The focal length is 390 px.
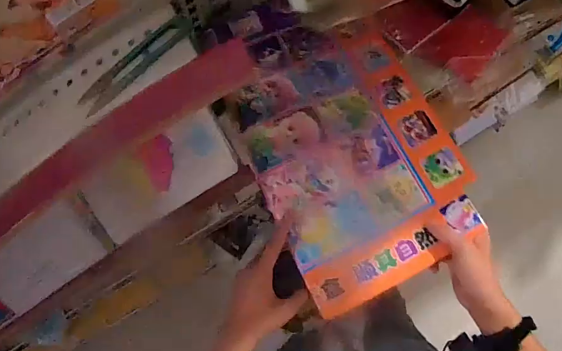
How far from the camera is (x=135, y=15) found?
0.262m

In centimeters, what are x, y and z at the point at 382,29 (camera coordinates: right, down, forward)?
(14.7, -22.0, 53.5)

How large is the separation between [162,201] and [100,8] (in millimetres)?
315

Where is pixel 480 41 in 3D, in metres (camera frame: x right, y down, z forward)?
(0.327, -0.225, 0.554)

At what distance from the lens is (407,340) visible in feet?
2.800

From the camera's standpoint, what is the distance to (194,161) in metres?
0.508

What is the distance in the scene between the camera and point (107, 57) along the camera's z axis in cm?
27.1

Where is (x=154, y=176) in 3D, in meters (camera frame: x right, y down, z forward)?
(-0.168, 0.002, 0.491)

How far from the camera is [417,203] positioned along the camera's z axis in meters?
0.454

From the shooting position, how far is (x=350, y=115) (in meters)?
0.495

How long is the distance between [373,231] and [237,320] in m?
0.198

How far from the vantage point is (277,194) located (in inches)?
18.89

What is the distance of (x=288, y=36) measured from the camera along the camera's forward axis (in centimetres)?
54.3

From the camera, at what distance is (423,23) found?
0.560m
